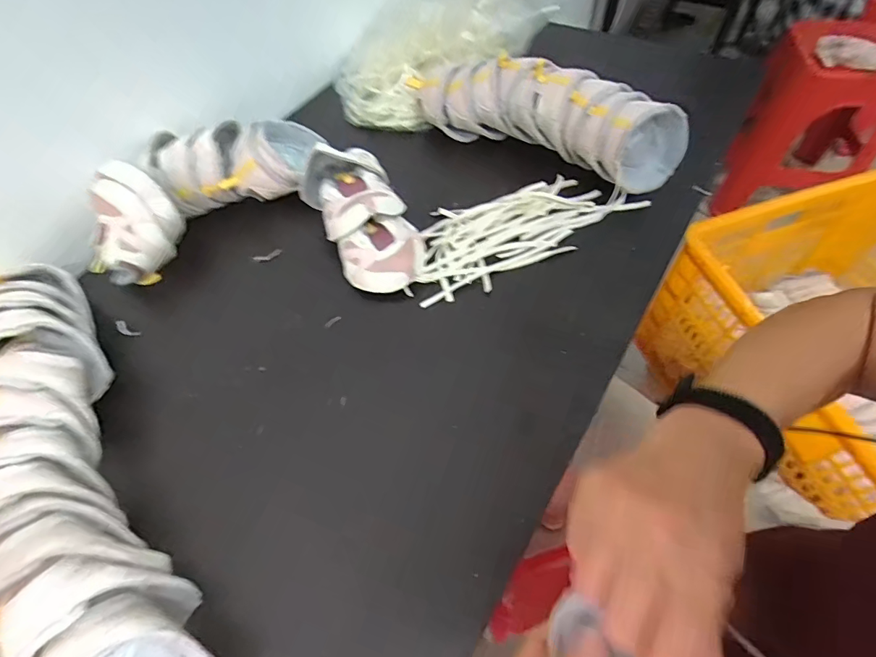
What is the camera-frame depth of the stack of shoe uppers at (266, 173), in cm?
52.8
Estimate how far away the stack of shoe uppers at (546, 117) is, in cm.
56.9
